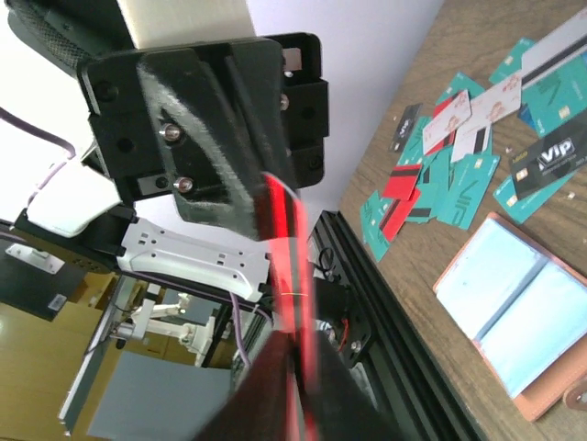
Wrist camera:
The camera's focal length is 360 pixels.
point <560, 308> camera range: 10 in
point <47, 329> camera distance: 108 in
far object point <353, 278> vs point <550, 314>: Point <353, 278>
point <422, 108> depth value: 22 in
